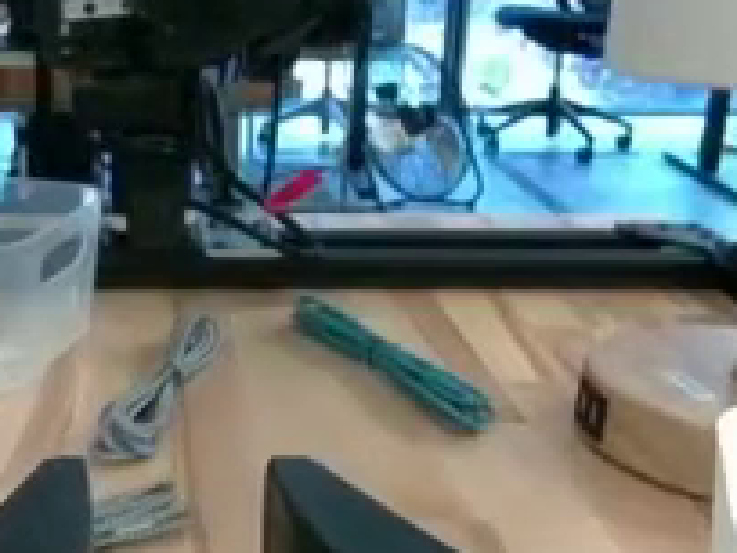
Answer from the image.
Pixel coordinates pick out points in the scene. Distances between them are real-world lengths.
Straight-line distance, pixel 460,533 to pixel 222,493: 9.8 centimetres.
The straight-line distance between pixel 305,468 and pixel 352,135 is 376.5 centimetres.
From the camera, pixel 457,254 is more distant than pixel 305,468 by 69.4 centimetres.
Pixel 222,493 lies at roughly 49.7 centimetres from the camera.
The range offset of pixel 446,84 beyond pixel 460,533 is 425.6 centimetres.
By my estimate, pixel 428,370 is 61.7 centimetres from the camera.
Pixel 428,370 and pixel 446,84 sit about 420.7 centimetres from each other.
